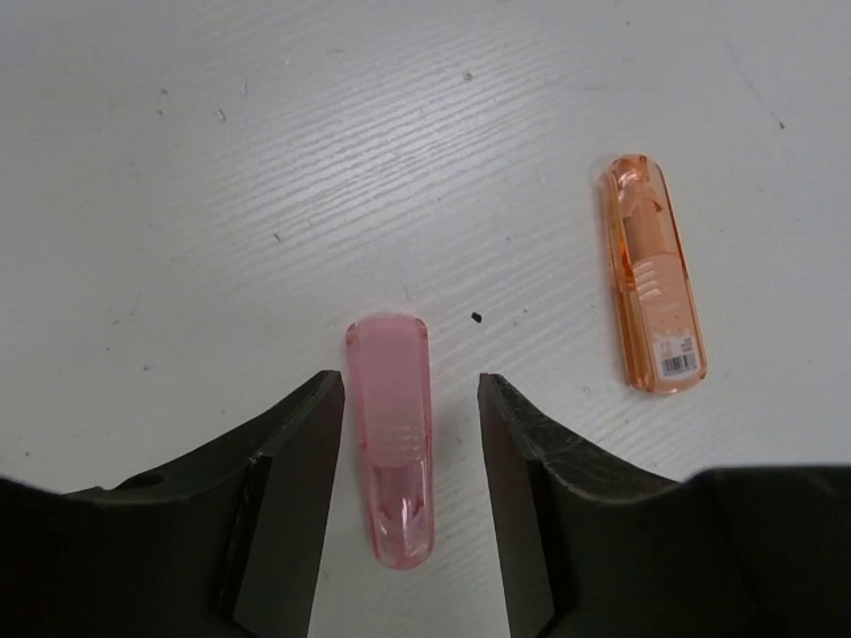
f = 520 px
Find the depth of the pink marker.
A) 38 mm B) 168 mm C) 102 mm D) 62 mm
B

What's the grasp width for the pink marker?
24 mm

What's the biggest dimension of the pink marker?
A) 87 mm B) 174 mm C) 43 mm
A

